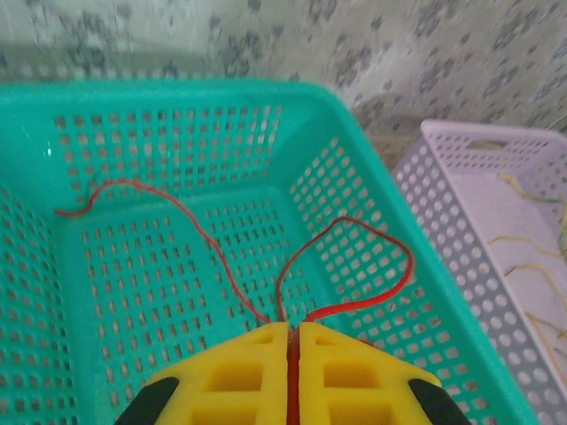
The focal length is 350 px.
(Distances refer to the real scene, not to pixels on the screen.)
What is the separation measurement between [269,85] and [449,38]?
210mm

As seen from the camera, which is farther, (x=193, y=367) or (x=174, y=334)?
(x=174, y=334)

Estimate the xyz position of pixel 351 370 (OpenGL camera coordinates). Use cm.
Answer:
(1.3, -3.3, -7.2)

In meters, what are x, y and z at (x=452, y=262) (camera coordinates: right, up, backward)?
(0.159, -0.048, -0.334)

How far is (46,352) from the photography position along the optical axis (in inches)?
7.49

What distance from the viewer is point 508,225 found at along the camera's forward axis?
448mm

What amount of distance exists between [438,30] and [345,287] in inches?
10.43

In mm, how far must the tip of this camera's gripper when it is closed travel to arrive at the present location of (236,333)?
189

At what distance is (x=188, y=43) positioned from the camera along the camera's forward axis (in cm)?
27.2

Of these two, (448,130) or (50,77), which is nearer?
(50,77)

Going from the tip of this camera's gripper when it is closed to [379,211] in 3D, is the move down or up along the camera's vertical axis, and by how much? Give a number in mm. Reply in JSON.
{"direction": "up", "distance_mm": 36}

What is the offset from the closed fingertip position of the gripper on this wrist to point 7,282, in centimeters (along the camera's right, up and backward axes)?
(-14.4, 0.0, -8.2)

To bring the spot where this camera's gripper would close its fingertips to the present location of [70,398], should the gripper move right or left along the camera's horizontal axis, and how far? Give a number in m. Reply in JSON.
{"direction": "left", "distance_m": 0.129}

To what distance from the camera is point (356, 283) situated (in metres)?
0.285

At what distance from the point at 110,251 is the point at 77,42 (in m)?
0.154

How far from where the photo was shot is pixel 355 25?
0.304m

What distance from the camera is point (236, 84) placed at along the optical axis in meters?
0.262

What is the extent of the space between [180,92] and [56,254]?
0.144 meters

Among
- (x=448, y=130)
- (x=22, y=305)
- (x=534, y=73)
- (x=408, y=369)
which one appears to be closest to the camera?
(x=408, y=369)

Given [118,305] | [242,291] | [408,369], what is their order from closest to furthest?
[408,369] < [118,305] < [242,291]

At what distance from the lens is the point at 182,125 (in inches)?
10.29

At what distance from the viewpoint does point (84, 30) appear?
240 mm

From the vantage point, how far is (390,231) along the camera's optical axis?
255 millimetres

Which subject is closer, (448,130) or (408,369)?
(408,369)

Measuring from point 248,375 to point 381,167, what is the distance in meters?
0.222

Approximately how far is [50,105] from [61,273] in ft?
0.373

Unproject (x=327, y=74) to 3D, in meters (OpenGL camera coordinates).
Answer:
(0.039, 0.137, -0.345)
